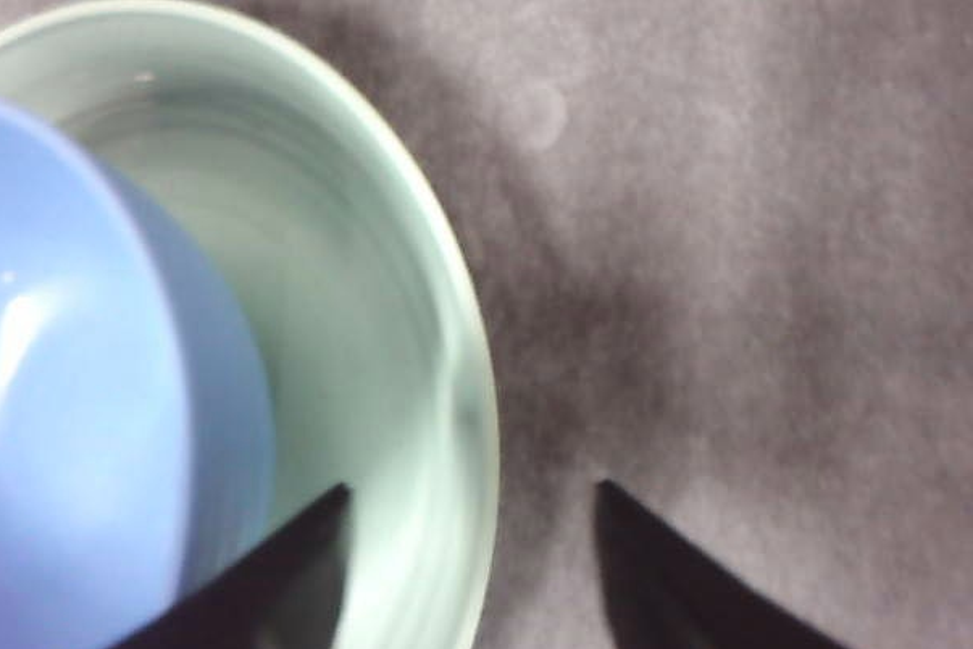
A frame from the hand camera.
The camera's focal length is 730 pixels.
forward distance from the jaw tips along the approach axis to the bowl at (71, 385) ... 6 centimeters
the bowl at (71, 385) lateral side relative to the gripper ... Left
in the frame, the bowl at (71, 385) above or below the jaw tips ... Above
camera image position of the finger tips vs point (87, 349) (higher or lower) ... Lower
